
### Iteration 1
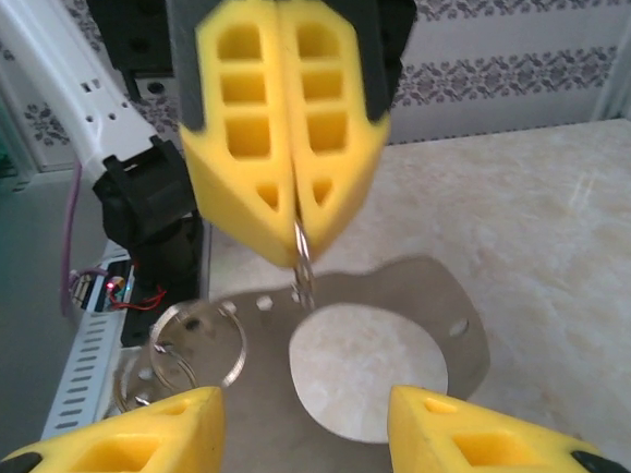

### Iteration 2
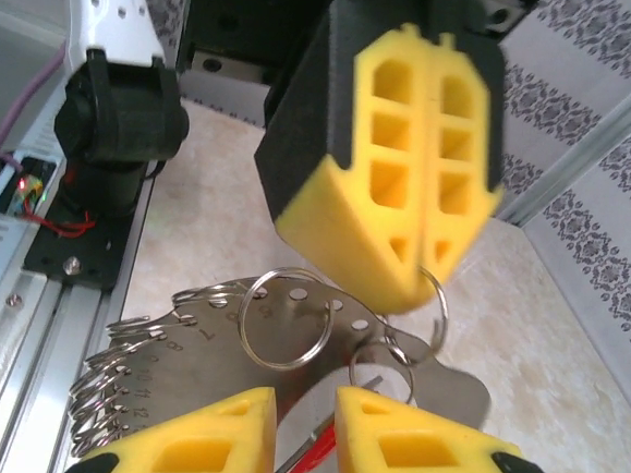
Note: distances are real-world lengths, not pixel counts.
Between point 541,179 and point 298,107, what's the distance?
91.4cm

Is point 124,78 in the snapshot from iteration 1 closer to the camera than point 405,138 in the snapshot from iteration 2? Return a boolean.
false

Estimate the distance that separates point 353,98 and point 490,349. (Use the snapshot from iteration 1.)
34.4cm

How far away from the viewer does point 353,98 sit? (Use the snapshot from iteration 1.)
10.5cm

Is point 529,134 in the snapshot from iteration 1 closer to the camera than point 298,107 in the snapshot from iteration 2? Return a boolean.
false

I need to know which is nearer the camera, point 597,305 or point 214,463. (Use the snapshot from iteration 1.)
point 214,463

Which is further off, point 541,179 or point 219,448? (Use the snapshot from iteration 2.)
point 541,179

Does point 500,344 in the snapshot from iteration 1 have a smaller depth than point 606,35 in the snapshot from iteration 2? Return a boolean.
true

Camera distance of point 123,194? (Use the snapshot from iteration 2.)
37.3cm

